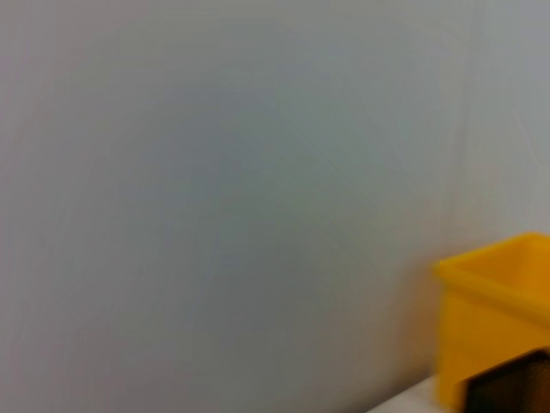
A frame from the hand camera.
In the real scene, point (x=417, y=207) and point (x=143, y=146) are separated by 23 centimeters, point to point.
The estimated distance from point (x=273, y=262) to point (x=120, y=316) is 10 centimeters.
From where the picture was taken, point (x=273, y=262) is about 34 centimeters away.
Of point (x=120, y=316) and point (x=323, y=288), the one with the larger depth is point (x=323, y=288).
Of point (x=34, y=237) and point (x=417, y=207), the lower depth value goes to point (x=34, y=237).
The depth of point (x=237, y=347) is 34 centimeters.
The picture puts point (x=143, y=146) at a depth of 27 centimeters.
